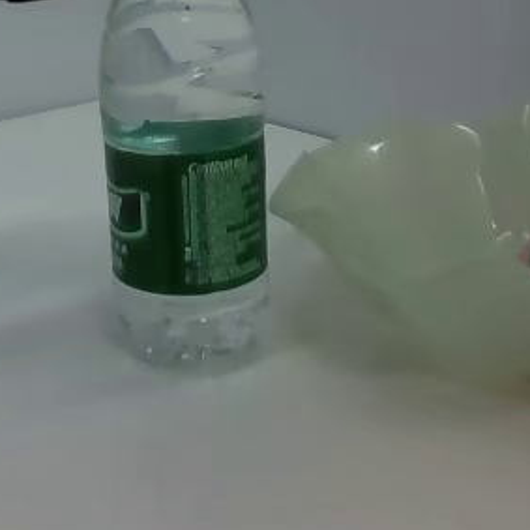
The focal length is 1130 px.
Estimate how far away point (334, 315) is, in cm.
46.5
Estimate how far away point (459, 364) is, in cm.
40.1
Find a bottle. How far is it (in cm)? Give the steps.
Location: (180, 96)
Edge pixels: (107, 163), (262, 159)
Span in pixels = √((262 − 107)² + (163 − 159)²) = 155 px
Physical span ≈ 5.7 cm
Distance = focal length × physical span ÷ span in pixels = 1130 × 5.7 ÷ 155 = 41.6 cm
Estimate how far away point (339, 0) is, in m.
0.699
